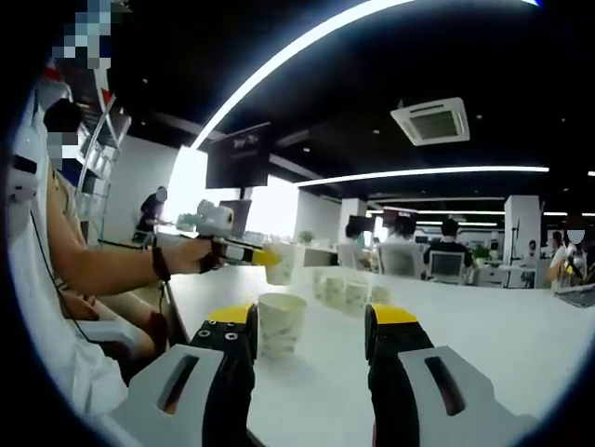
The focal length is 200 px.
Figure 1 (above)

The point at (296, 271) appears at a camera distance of 1.02 meters.
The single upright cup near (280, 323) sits 0.23 meters from the camera.
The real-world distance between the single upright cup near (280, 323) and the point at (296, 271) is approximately 0.80 meters.
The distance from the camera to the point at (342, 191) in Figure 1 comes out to 6.20 meters.
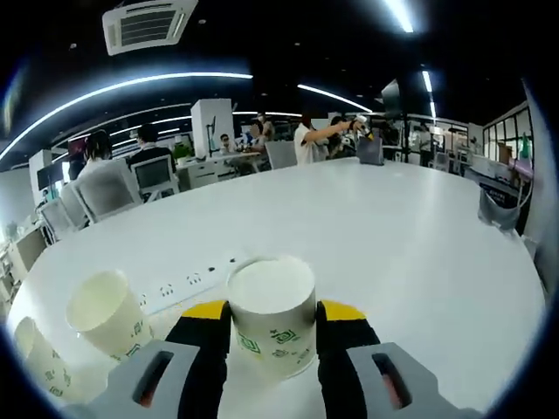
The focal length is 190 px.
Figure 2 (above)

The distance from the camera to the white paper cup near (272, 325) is 0.09 meters.
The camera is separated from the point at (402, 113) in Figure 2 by 1.17 meters.
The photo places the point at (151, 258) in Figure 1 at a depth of 0.29 meters.
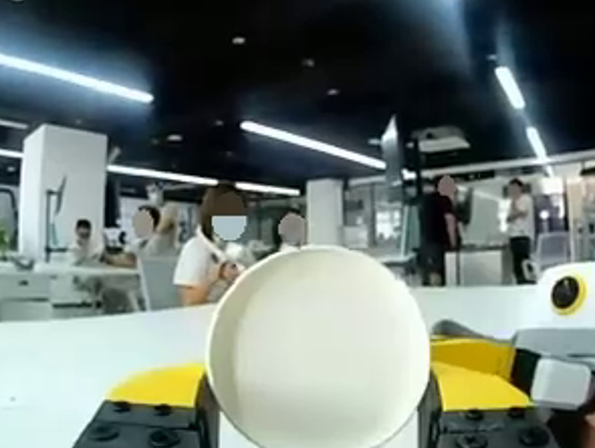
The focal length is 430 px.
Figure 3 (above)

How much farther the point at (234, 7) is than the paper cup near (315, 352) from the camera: 2.85 meters.
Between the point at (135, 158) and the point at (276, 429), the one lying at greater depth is the point at (135, 158).
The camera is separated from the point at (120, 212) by 5.68 meters.
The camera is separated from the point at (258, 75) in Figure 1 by 1.74 meters.
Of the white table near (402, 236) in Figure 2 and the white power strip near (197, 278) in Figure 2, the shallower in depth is the white power strip.
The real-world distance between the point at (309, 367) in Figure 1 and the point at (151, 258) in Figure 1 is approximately 0.34 meters.
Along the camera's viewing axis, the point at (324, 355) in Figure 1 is 0.26 meters out.
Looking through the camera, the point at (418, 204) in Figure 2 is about 0.40 meters away.
